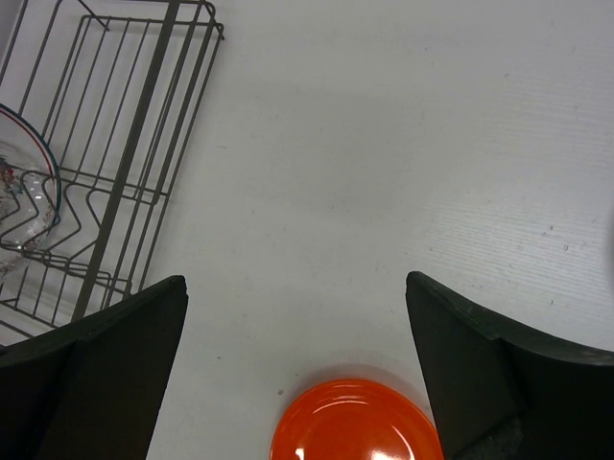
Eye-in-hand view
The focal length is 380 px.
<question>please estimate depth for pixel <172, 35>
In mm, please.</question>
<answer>Looks like 442mm.</answer>
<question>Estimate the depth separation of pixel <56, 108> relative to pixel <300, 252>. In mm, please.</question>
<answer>I'd say 120mm.</answer>
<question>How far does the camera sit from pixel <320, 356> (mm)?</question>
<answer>That's 340mm.</answer>
